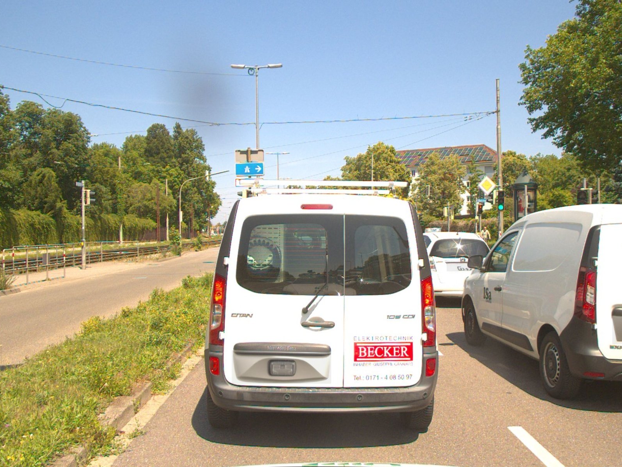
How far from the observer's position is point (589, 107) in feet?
125

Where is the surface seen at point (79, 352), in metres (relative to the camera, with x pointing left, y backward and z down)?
(2.52, -6.88, 1.23)

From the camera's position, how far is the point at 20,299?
15.1 m

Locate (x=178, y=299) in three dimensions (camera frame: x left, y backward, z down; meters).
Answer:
(2.51, -11.96, 1.19)

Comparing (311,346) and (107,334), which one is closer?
(311,346)

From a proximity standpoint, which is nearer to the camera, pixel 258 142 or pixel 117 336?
pixel 117 336

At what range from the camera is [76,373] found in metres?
5.80

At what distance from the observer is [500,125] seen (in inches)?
1599

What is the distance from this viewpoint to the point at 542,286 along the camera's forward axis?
6333mm

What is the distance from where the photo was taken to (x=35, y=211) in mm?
55311

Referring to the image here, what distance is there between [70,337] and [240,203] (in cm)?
521

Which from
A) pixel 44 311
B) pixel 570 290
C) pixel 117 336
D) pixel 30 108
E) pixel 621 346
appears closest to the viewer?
pixel 621 346

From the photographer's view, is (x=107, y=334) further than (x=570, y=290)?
Yes

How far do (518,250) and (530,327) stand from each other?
0.99 metres

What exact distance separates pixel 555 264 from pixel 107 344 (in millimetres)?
5043

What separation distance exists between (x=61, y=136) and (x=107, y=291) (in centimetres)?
5495

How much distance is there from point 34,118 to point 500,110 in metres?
49.0

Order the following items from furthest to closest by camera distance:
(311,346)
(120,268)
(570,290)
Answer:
1. (120,268)
2. (570,290)
3. (311,346)

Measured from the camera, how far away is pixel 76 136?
65808 millimetres

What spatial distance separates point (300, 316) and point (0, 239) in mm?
46758

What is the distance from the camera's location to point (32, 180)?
54821 millimetres

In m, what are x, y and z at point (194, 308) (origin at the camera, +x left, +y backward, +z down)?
(1.91, -10.35, 1.16)

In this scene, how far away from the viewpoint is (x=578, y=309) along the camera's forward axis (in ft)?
18.3
